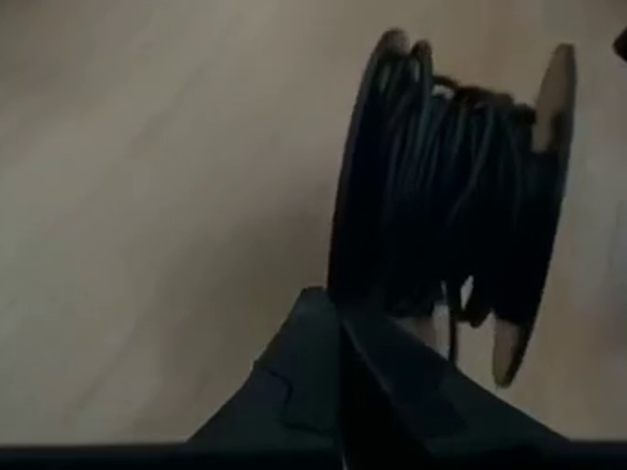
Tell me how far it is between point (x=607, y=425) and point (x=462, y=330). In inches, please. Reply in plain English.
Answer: The straight-line distance between point (x=607, y=425) and point (x=462, y=330) is 2.2 in.
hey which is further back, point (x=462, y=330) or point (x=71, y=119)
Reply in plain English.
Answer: Comparing point (x=462, y=330) with point (x=71, y=119), the object at greater depth is point (x=462, y=330).
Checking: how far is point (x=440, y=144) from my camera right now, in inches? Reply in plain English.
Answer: In this image, the depth of point (x=440, y=144) is roughly 4.4 in.
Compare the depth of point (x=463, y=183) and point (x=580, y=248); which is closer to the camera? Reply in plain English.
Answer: Of point (x=463, y=183) and point (x=580, y=248), nearest the camera position is point (x=463, y=183).
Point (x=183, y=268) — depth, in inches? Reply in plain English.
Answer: In camera coordinates, point (x=183, y=268) has a depth of 5.0 in.
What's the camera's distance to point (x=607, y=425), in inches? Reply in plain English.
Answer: In camera coordinates, point (x=607, y=425) has a depth of 7.0 in.
